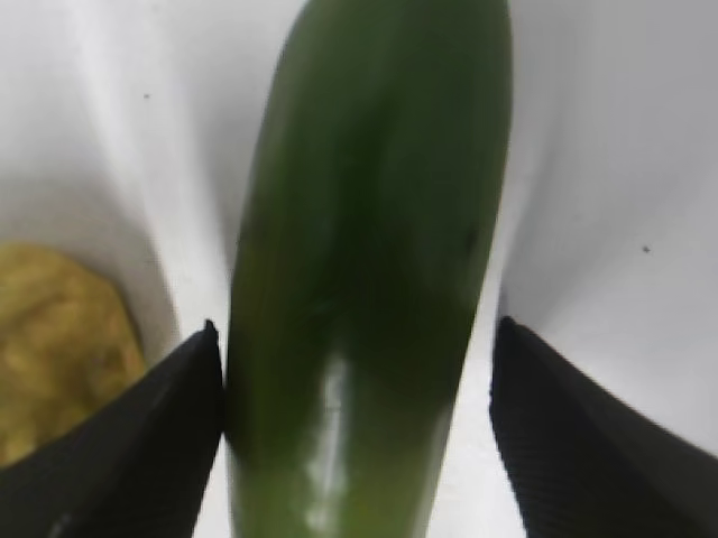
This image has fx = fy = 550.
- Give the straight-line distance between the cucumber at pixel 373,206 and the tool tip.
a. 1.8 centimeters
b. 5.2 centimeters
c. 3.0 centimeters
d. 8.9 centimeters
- b
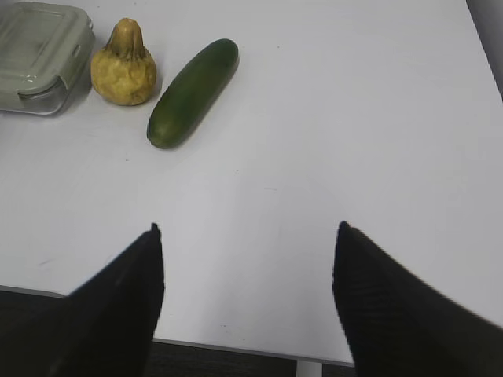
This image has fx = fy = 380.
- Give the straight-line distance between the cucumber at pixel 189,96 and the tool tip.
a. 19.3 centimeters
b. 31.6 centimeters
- b
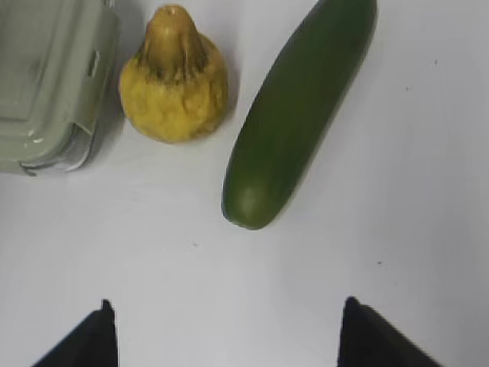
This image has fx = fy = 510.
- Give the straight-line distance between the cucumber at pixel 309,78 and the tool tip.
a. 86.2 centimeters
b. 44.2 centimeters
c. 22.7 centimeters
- c
